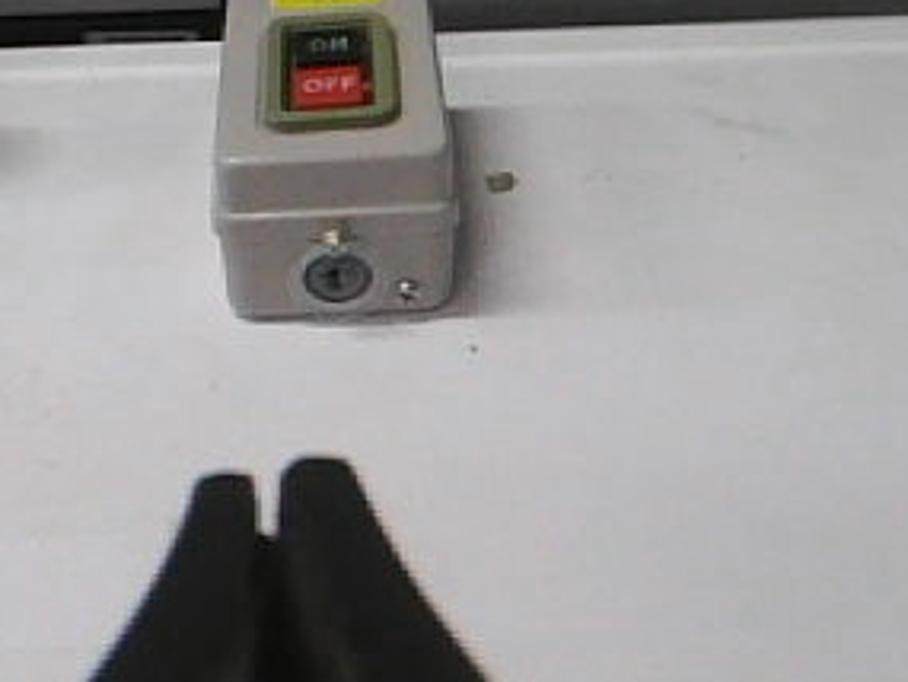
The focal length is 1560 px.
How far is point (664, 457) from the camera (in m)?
0.344
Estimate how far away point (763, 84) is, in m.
0.477
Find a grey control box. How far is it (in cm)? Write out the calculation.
Position in the image: (332, 202)
Opposite edges: (215, 148), (451, 142)
Size in pixels = sqrt((451 - 215)^2 + (148 - 142)^2) = 236 px
Physical size ≈ 5.6 cm
Distance from the camera = focal length * physical size / size in pixels = 1560 * 5.6 / 236 = 37.0 cm
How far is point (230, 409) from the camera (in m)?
0.367
